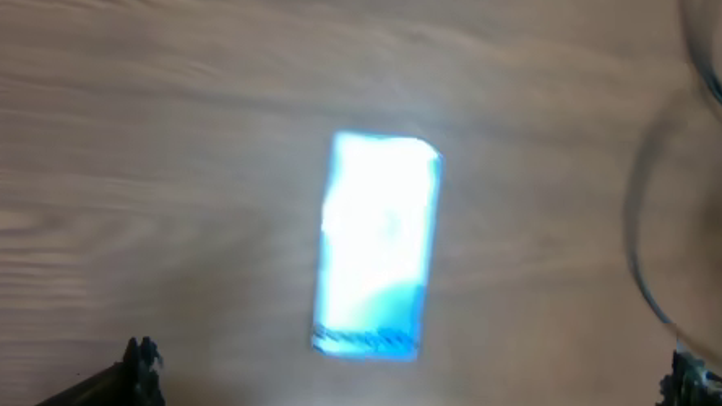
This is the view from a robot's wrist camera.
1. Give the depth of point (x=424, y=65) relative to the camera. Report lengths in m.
Approx. 0.406 m
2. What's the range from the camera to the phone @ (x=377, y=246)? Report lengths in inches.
Approx. 15.4 in
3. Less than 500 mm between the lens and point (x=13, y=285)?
Yes
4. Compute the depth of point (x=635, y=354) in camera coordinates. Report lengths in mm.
Approx. 420 mm
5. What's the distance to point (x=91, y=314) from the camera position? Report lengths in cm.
Approx. 36.2 cm
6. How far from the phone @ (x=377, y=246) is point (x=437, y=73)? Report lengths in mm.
Approx. 141 mm
